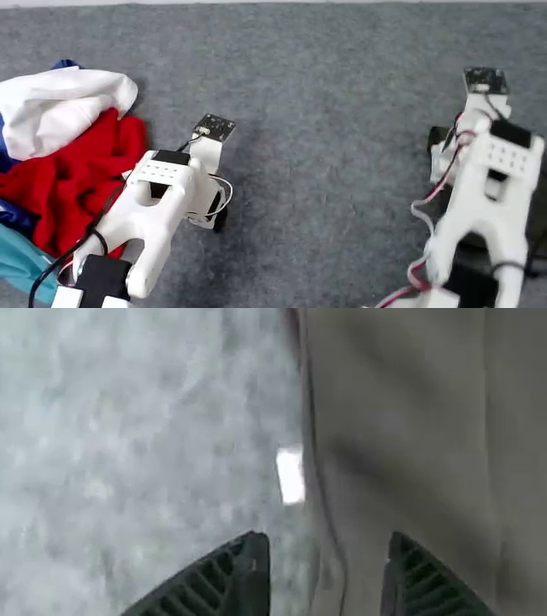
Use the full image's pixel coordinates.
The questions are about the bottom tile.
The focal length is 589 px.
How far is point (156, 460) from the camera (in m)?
0.176
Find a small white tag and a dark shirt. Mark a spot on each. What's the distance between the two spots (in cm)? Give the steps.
Small white tag: at (289, 476), depth ≈ 17.9 cm
Dark shirt: at (510, 400), depth ≈ 16.9 cm
Offset in the image plane ≈ 6.7 cm
Depth offset = 17.9 − 16.9 = 1.0 cm
Straight-line distance = √(offset in the image plane² + depth offset²) = √(6.7² + 1.0²) = 6.8 cm
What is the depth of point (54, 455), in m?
0.174
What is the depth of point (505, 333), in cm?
16.6
